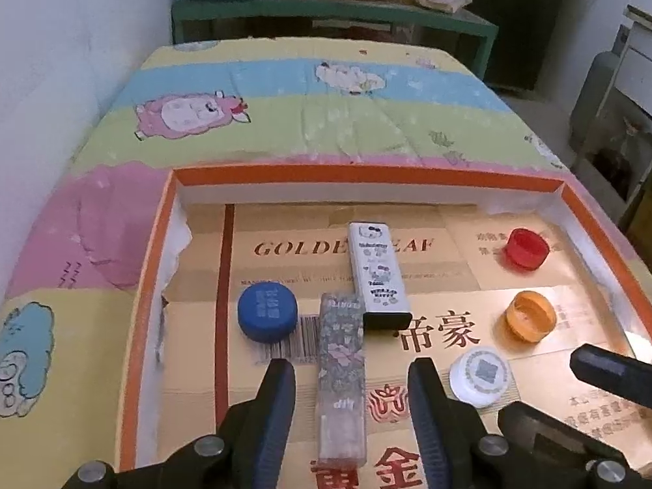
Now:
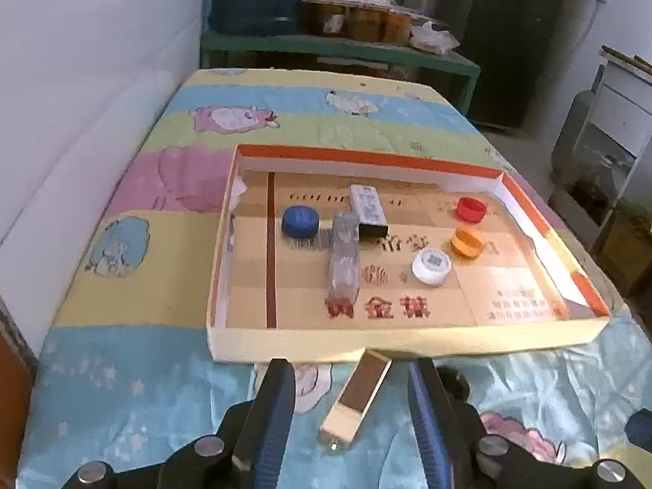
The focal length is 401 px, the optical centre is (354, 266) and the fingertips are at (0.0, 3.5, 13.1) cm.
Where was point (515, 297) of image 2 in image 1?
[593, 402]
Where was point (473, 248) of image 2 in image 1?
[537, 326]
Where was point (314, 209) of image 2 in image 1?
[290, 283]
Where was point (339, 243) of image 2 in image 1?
[331, 363]
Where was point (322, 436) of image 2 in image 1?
out of view
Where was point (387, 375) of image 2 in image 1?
out of view
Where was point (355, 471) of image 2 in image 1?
out of view
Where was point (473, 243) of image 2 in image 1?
[537, 317]
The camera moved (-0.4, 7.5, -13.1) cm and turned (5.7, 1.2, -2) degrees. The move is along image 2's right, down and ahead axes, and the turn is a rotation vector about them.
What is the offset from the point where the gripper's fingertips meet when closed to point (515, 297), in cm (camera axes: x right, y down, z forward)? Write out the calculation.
Match in image 1: (593, 402)
Lens distortion: too large to triangulate
Depth by eye ≈ 31.6 cm
Right of the camera ≈ 13.5 cm
Down from the camera ≈ 2.6 cm
Offset = (right, down, depth) - fingertips = (13.5, 2.6, 31.6) - (0.0, 3.5, 13.1) = (13.5, -0.9, 18.5) cm
If I closed now, would that point be between the fingertips? no
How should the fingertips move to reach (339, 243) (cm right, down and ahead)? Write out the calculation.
Match in image 1: (331, 363)
Lens distortion: small
Corrected for the turn = (331, 363) rotated by (-5.7, -1.2, 2) degrees = (318, 406)
Shift in y = 406 - 243 = 163 px
Pixels from centre = 406 - 266 = 140 px
Depth = (focal length × move down - pixels from centre × move ahead) / shift = (401 × 7.5 - 140 × (-13.1)) / 163 = (3007.5 - (-1834)) / 163 = 4841.5 / 163 = 29.7 cm
Right of the camera = (x - centre x) × depth / focal length = (339 - 354) × 29.7 / 401 = -1.1 cm
Down from the camera = (y - centre y) × depth / focal length = (243 - 266) × 29.7 / 401 = -1.7 cm
Offset = (right, down, depth) - fingertips = (-1.1, -1.7, 29.7) - (0.0, 3.5, 13.1) = (-1.1, -5.2, 16.6) cm
If I closed now, would that point be between the fingertips? no
